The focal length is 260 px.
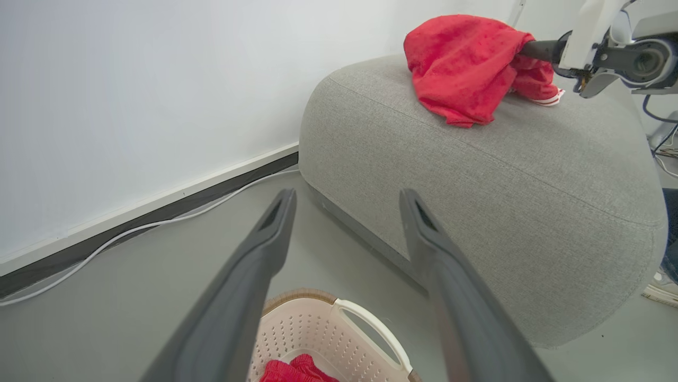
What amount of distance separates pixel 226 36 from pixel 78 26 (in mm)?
191

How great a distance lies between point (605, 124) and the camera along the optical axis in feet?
1.11

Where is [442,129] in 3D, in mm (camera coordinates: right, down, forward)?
(132, -69, 328)

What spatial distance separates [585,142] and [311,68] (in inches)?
19.99

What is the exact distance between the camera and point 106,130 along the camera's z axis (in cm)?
36.0

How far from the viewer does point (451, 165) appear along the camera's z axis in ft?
1.03

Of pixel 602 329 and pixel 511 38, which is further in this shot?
pixel 602 329

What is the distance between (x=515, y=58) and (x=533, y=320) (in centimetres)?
32.0

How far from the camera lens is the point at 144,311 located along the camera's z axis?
373mm

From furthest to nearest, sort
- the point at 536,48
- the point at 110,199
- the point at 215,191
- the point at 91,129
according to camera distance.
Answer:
the point at 215,191 > the point at 110,199 > the point at 91,129 > the point at 536,48

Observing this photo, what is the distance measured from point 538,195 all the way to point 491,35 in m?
0.20

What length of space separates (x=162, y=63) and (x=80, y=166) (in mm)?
190

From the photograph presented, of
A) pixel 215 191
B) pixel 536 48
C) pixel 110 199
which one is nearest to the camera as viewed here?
pixel 536 48

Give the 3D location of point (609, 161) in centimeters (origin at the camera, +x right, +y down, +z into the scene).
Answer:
(31.1, -2.6, 28.0)

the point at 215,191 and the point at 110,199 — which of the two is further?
the point at 215,191

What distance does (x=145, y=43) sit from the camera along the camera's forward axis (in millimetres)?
341

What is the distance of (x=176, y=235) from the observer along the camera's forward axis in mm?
479

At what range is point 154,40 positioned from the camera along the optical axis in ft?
1.14

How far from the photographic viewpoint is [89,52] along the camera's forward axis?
302 millimetres

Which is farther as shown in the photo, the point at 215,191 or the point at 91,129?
the point at 215,191

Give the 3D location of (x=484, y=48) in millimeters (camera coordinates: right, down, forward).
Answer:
(175, -163, 302)

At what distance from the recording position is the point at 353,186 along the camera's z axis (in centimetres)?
42.7
